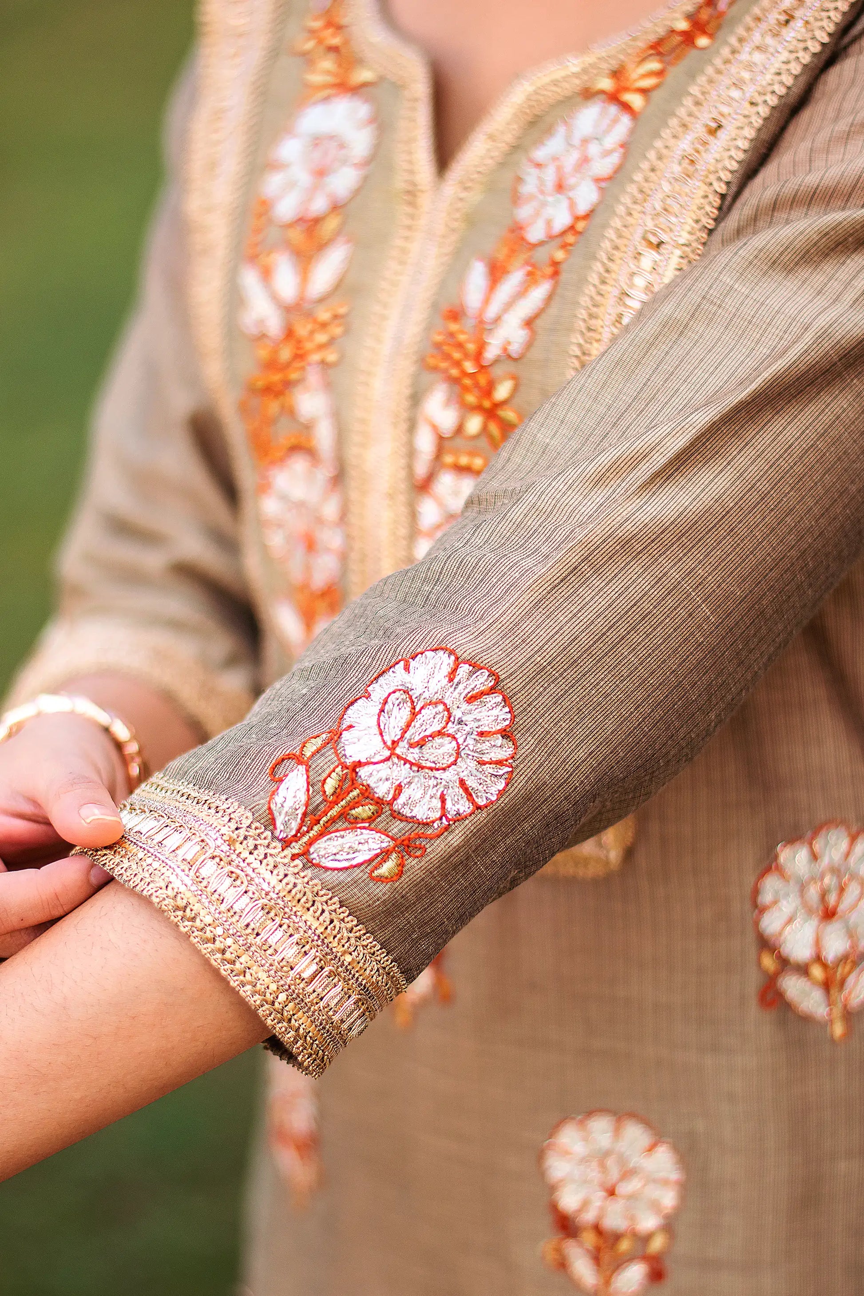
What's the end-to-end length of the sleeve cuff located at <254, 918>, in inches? Looks like 4.5 inches.
